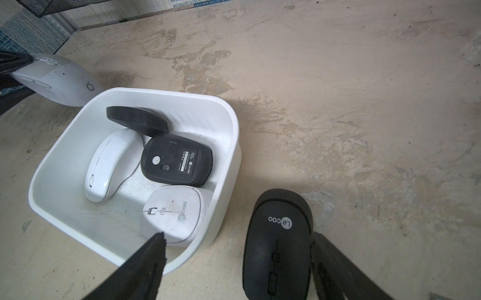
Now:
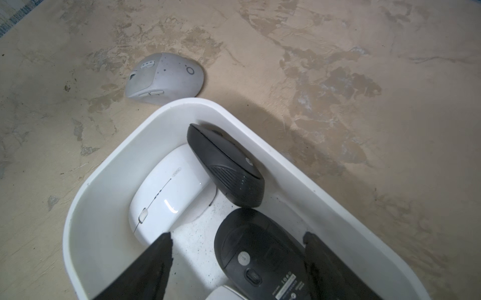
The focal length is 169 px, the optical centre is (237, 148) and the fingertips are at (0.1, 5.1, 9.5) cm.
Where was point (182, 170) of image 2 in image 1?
[112, 139]
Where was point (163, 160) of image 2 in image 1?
[101, 143]
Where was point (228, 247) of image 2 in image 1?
[145, 159]
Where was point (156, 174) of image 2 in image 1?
[97, 152]
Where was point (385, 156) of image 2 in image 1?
[240, 80]
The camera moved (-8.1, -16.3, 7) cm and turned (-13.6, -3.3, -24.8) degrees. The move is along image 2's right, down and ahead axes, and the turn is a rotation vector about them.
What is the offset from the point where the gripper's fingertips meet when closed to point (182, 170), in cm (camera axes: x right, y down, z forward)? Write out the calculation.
Match in image 1: (112, 139)
Lens distortion: small
Without the rotation = (112, 139) rotated by (13.6, 3.3, 24.8) degrees = (142, 47)
Shift in y = 47 - 170 = -123 px
Pixels from centre = 47 - 148 = -101 px
Depth = (focal length * move down - pixels from centre * move ahead) / shift = (169 * (-16.3) - (-101) * 7) / (-123) = (-2754.7 - (-707)) / (-123) = -2047.7 / (-123) = 16.6 cm
Right of the camera: about -5.4 cm
Down from the camera: about 2.0 cm
From the fingertips = (right, down, depth) - fingertips = (-5.4, 2.0, 16.6) - (0.1, 5.1, 9.5) = (-5.5, -3.1, 7.1) cm
Is that point where the fingertips would close? no
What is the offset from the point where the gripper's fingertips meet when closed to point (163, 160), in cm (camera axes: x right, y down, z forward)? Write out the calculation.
Match in image 1: (101, 143)
Lens distortion: small
Without the rotation = (101, 143) rotated by (13.6, 3.3, 24.8) degrees = (130, 47)
Shift in y = 47 - 160 = -113 px
Pixels from centre = 47 - 148 = -101 px
Depth = (focal length * move down - pixels from centre * move ahead) / shift = (169 * (-16.3) - (-101) * 7) / (-113) = (-2754.7 - (-707)) / (-113) = -2047.7 / (-113) = 18.1 cm
Right of the camera = (x - centre x) * depth / focal length = (163 - 237) * 18.1 / 169 = -7.9 cm
Down from the camera = (y - centre y) * depth / focal length = (160 - 148) * 18.1 / 169 = 1.3 cm
From the fingertips = (right, down, depth) - fingertips = (-7.9, 1.3, 18.1) - (0.1, 5.1, 9.5) = (-8.0, -3.8, 8.6) cm
Is that point where the fingertips would close? no
